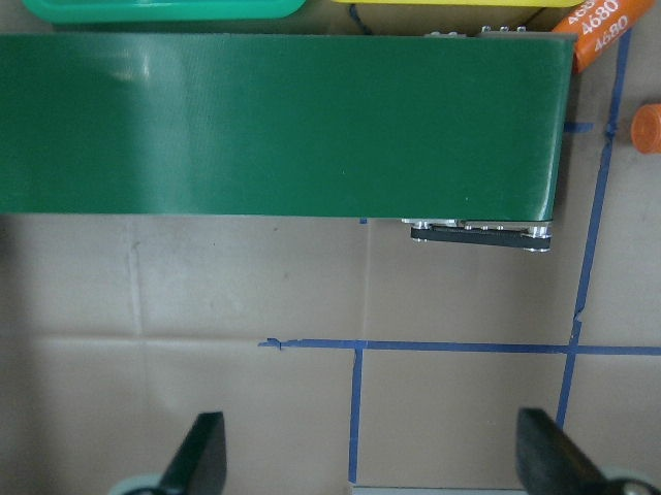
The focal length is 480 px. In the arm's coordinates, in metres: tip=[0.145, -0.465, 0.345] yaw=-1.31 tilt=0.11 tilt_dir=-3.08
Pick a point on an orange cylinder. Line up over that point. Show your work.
Orange cylinder: at (600, 21)
Going straight down, the gripper lands at: (352, 236)
Offset right in the image ≈ 0.212 m
Offset up in the image ≈ 0.194 m
Image right, in the arm's axes = (cos(yaw), sin(yaw)) = (cos(-1.31), sin(-1.31)) = (0.258, -0.966)
Image up, in the arm's axes = (-sin(yaw), cos(yaw)) = (0.966, 0.258)
Move = offset right × image right + offset up × image up = 0.212 × (0.258, -0.966) + 0.194 × (0.966, 0.258) = (0.242, -0.155) m
Target = tip + move = (0.145, -0.465) + (0.242, -0.155) = (0.387, -0.620) m
Length of the move = √(0.242² + (-0.155)²) = 0.287 m
Lined up before the move (within 0.02 m)? 0.287 ≥ 0.02, so no
